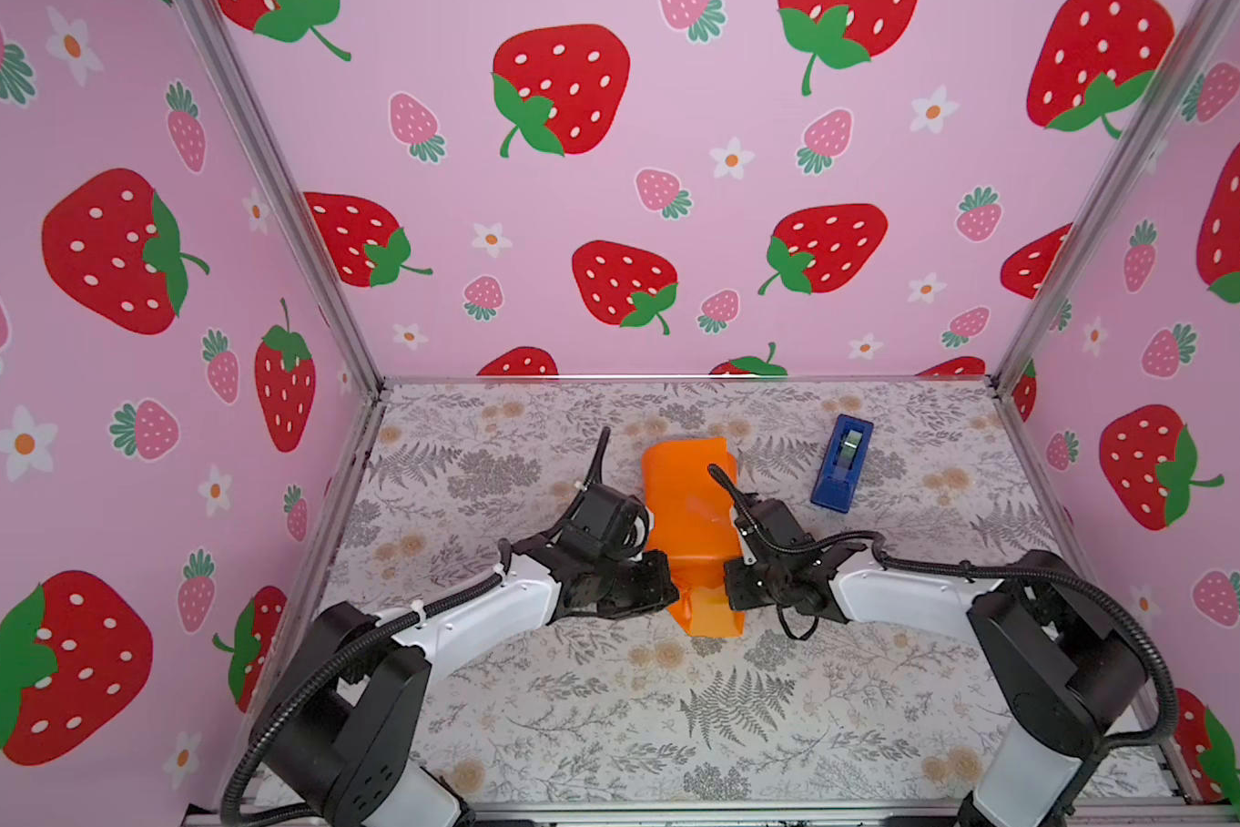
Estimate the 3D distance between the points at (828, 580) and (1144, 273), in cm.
68.0
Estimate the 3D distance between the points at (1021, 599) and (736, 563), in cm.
37.8
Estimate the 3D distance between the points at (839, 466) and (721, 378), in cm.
32.8
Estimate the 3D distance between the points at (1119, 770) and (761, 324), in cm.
81.2
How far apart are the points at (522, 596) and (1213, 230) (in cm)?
91.8
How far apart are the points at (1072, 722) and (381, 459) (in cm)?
102.1
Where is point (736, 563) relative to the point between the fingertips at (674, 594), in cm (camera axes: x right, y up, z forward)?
8.0, 4.3, -1.4
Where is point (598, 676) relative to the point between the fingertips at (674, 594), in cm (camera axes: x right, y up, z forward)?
-10.1, -11.3, 1.4
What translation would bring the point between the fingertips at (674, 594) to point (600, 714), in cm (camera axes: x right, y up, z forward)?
-9.6, -15.2, -1.5
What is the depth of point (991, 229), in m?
1.050
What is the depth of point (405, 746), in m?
0.476
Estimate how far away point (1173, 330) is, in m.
0.871
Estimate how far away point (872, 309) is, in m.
1.167
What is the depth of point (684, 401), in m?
1.216
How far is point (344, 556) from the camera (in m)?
1.008
